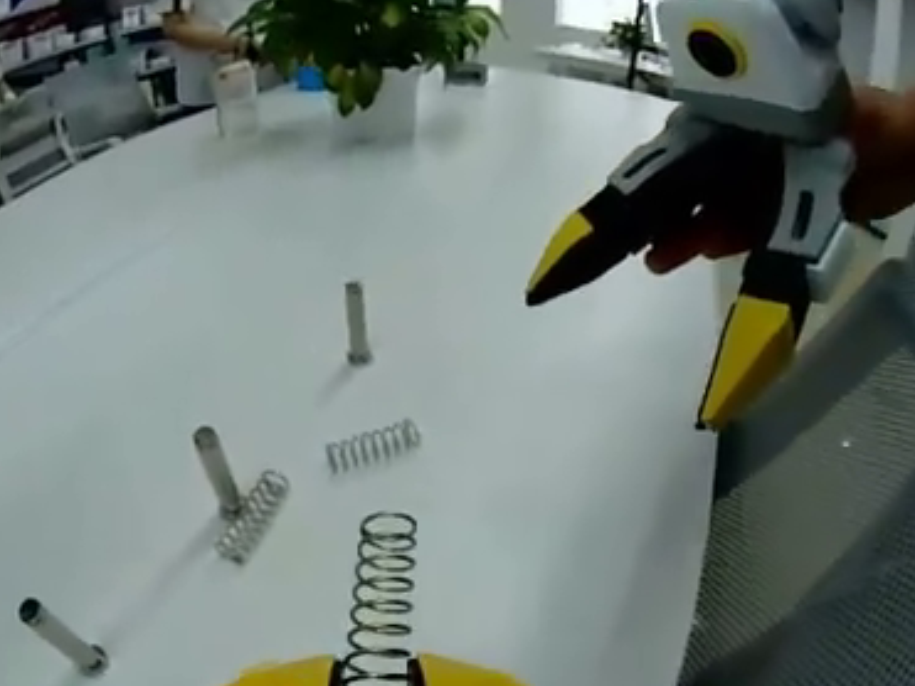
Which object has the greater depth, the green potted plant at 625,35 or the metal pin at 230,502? The green potted plant.
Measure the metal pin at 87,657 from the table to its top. 59 mm.
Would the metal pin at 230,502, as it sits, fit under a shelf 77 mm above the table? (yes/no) Yes.
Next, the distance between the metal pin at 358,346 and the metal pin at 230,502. 139 mm.
